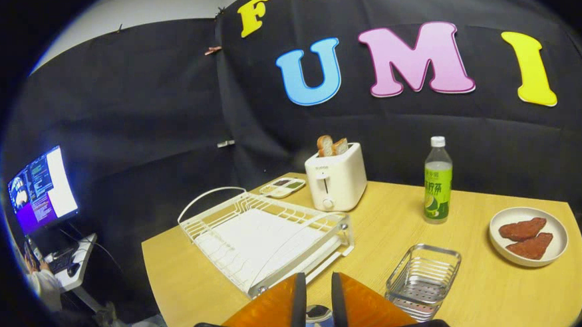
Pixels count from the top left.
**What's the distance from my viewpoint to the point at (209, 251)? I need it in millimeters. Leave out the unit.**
485

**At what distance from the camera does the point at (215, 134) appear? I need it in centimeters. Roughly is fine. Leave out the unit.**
123

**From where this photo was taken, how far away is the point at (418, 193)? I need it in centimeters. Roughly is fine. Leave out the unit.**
55

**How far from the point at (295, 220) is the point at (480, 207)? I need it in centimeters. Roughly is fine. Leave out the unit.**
49

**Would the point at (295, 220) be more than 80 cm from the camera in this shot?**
no

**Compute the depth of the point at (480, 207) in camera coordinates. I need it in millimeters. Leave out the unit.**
374

